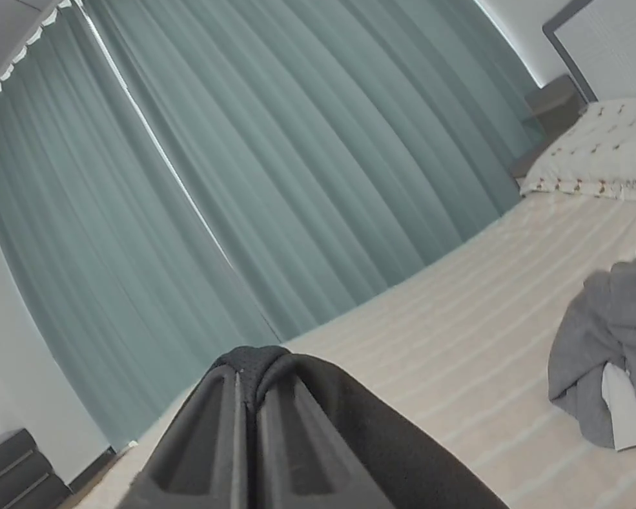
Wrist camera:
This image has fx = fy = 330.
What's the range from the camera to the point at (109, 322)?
180.5 centimeters
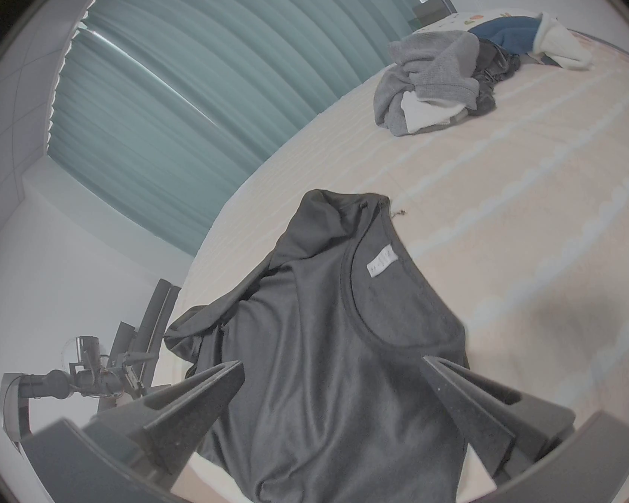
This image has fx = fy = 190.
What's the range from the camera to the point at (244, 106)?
120.1 centimeters
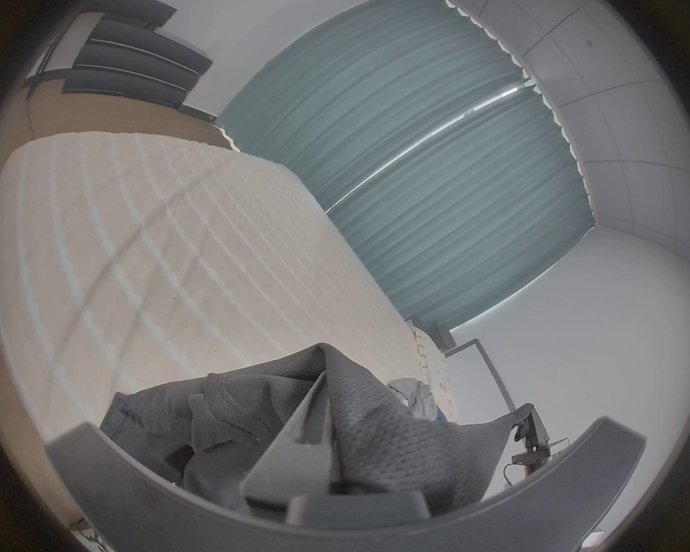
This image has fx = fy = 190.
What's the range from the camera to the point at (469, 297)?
162.5 centimeters
